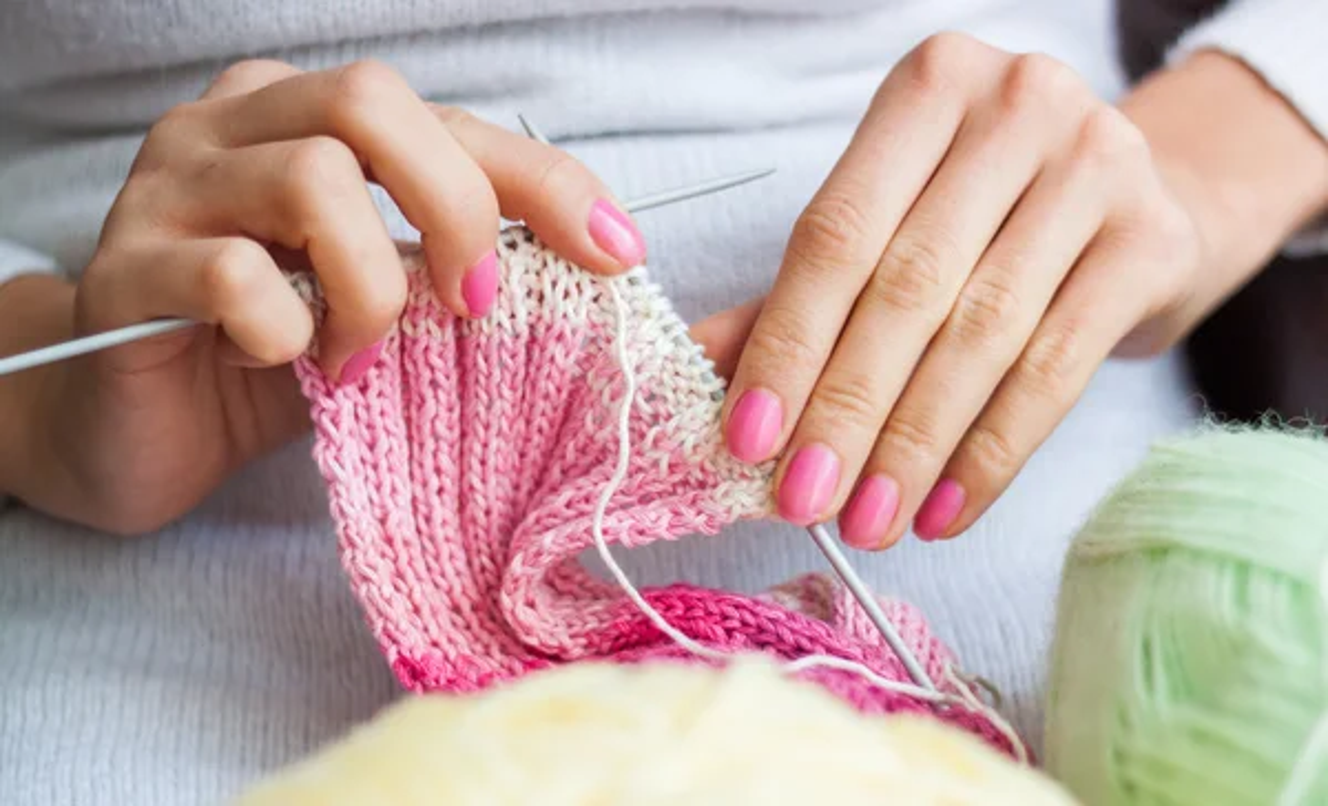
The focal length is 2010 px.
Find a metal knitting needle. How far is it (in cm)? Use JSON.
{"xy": [835, 554], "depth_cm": 40.2}
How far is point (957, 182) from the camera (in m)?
0.42
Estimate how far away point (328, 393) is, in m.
0.40
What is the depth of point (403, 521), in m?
0.41
